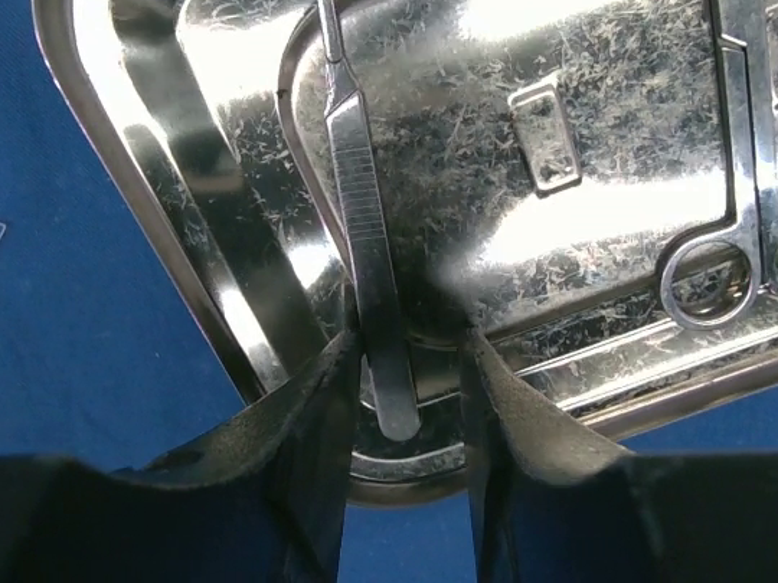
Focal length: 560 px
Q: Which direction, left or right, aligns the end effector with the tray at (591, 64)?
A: Right.
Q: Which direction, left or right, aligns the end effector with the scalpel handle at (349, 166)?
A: Left.
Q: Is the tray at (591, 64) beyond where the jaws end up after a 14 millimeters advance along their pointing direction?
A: Yes.
